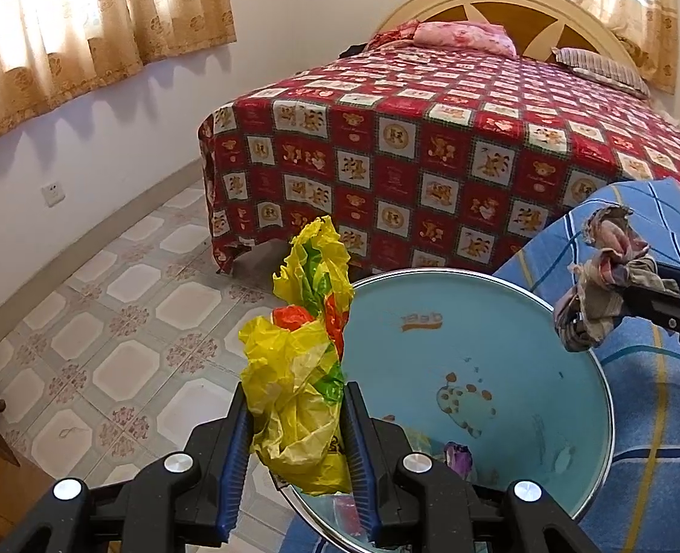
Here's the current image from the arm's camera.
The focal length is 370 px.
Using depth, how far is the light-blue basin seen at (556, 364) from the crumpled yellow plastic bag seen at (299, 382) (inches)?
9.1 inches

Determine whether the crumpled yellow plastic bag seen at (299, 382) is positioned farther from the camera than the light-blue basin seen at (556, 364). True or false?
false

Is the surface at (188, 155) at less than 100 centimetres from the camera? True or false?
false

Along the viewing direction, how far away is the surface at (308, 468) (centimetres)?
8.9 centimetres

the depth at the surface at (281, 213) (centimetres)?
99.3 centimetres

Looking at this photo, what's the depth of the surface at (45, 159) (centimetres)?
105.6 centimetres

